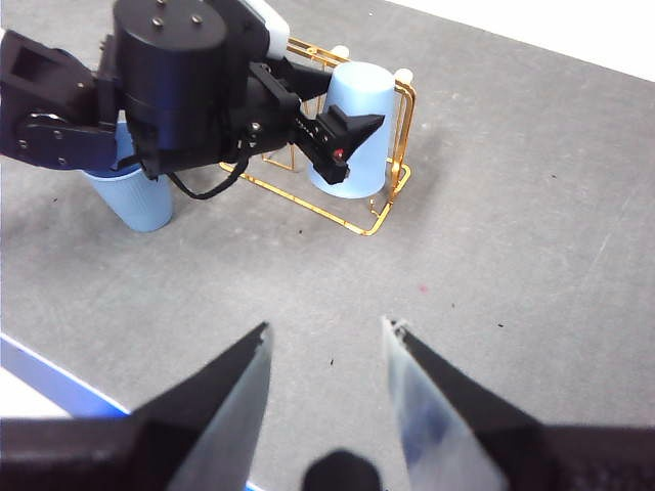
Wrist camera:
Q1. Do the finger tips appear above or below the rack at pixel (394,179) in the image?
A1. Below

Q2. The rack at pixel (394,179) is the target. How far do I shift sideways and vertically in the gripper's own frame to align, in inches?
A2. 2.8 inches right; 2.1 inches down

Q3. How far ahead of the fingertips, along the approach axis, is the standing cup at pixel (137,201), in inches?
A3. Around 14.0 inches

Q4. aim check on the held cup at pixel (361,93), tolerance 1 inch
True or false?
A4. False

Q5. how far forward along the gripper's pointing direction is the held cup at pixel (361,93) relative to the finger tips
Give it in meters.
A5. Around 0.256 meters

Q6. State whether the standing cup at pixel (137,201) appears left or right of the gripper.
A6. Left

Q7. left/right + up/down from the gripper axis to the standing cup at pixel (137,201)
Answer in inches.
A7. 8.1 inches left; 2.4 inches down

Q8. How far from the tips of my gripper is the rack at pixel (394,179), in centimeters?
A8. Around 43.1 centimeters

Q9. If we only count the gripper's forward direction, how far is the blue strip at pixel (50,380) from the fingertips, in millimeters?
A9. Around 254 millimeters

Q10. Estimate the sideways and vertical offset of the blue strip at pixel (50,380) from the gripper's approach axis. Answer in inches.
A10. 10.8 inches left; 8.3 inches down

